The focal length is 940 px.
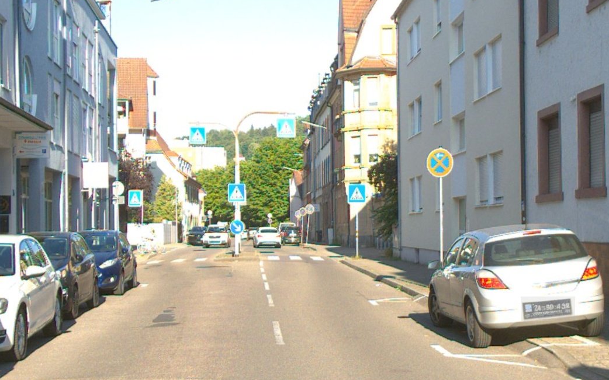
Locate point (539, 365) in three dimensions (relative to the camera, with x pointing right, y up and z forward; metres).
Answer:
(2.66, -1.89, 10.58)

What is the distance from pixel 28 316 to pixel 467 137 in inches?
688

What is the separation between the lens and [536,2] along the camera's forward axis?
66.0 feet

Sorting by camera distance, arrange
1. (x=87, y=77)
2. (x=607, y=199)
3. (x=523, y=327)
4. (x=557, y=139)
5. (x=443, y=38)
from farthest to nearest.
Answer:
(x=87, y=77), (x=443, y=38), (x=557, y=139), (x=607, y=199), (x=523, y=327)

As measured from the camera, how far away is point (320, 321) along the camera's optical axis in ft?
50.7

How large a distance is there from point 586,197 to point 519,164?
196 inches

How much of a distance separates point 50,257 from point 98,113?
101 feet

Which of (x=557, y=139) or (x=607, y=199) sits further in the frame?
(x=557, y=139)

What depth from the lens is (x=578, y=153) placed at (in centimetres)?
1741

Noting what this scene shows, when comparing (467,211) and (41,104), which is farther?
(41,104)

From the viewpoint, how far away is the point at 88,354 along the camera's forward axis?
38.7 ft

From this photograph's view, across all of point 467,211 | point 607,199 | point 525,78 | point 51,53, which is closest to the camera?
point 607,199

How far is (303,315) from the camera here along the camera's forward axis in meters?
16.4

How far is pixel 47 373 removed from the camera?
33.9 ft

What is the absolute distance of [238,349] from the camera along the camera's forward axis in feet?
38.2

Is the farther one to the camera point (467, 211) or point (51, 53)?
point (51, 53)

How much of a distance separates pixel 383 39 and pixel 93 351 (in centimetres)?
4936

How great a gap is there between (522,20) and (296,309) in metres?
8.12

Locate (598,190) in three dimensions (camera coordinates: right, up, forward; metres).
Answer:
(5.13, 0.00, 16.39)

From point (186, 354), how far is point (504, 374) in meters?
3.85

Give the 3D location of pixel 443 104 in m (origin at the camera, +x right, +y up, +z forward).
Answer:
(4.45, 2.61, 30.13)

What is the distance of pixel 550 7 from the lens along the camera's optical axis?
1972 centimetres

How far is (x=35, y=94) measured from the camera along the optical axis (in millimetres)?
30376
